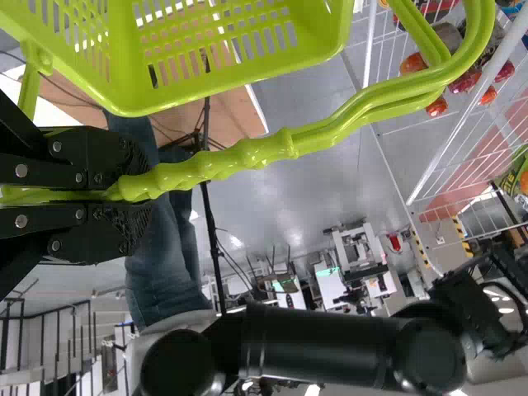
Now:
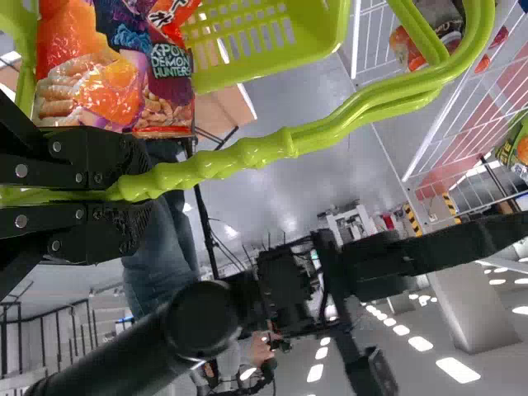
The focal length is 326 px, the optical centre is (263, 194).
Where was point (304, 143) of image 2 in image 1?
moved
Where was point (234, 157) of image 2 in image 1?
moved
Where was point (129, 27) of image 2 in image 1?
moved
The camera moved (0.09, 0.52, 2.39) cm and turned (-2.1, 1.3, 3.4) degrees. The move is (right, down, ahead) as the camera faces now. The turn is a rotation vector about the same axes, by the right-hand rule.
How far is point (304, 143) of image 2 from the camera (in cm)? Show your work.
Match in image 1: it moved, so can't triangulate
Estimated depth ≈ 16.2 cm
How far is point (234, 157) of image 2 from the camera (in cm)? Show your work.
Match in image 1: it moved, so can't triangulate
Estimated depth ≈ 15.8 cm
